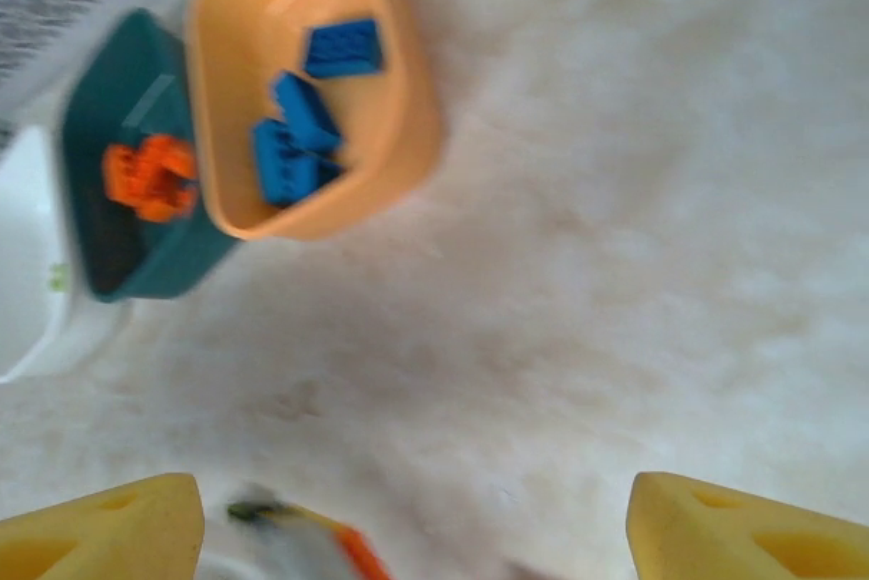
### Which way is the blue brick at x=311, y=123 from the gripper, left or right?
left

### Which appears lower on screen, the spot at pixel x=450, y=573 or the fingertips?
the spot at pixel x=450, y=573

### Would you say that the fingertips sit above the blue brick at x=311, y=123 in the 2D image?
no

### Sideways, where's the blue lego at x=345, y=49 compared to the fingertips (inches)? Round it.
2 to the left

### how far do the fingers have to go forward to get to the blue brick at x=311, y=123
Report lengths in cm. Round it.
32

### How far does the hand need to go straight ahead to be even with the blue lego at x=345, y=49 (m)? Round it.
0.36

